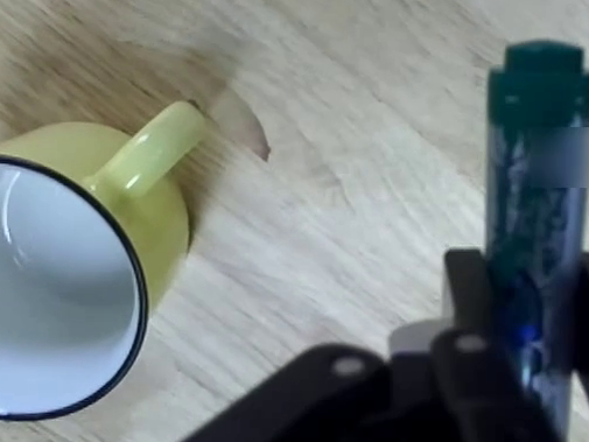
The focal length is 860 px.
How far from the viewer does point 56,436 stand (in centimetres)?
41.4

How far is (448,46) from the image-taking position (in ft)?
1.102

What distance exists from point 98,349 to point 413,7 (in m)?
0.180

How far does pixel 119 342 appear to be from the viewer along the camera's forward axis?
0.321m

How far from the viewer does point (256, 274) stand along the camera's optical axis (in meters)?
0.376

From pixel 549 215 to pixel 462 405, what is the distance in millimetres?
58

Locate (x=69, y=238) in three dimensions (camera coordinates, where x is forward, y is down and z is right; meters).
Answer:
(0.372, 0.007, -0.094)

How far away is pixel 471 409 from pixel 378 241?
0.264 m

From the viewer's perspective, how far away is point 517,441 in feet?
0.313

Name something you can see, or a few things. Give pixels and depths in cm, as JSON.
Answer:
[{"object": "cup", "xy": [7, 287], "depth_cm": 36.3}]

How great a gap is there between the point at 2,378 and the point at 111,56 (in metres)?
0.131

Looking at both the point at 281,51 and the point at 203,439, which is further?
the point at 281,51

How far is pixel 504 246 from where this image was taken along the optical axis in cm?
15.4

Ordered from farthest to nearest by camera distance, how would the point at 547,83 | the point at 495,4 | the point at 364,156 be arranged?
the point at 364,156 > the point at 495,4 > the point at 547,83

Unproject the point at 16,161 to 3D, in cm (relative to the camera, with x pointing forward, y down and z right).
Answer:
(28.0, -1.9, -8.7)

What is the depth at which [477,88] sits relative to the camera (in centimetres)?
33.9

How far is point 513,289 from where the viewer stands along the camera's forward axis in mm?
154

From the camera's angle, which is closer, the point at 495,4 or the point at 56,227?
the point at 495,4
